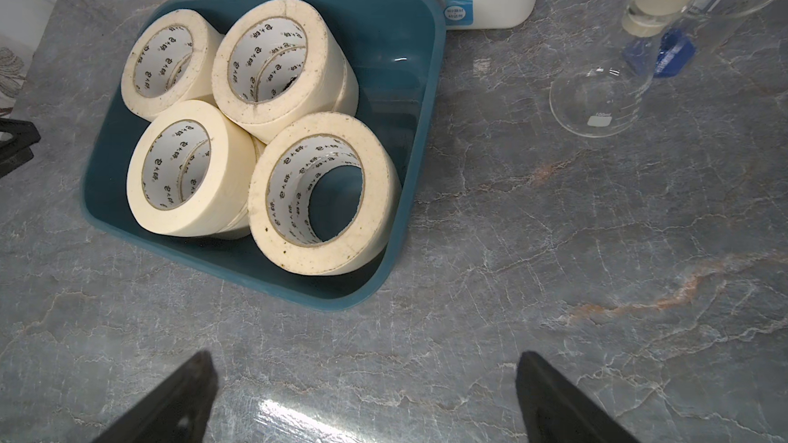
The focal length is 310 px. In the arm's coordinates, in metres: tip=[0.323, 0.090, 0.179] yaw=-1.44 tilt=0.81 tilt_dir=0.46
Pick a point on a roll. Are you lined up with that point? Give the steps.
Roll: at (327, 141)
Going straight down, the gripper lands at: (431, 325)
Error right in the image ≈ -0.064 m
Error up in the image ≈ 0.128 m
Image right, in the arm's axes = (cos(yaw), sin(yaw)) = (cos(-1.44), sin(-1.44)) = (0.130, -0.991)
Image up, in the arm's axes = (-sin(yaw), cos(yaw)) = (0.991, 0.130)
Move = error right × image right + error up × image up = -0.064 × (0.130, -0.991) + 0.128 × (0.991, 0.130) = (0.119, 0.080) m
Goal = tip + move = (0.323, 0.090) + (0.119, 0.080) = (0.442, 0.170) m
Length of the move = √(0.119² + 0.080²) = 0.143 m
Lined up (within 0.02 m)? 0.143 ≥ 0.02, so no
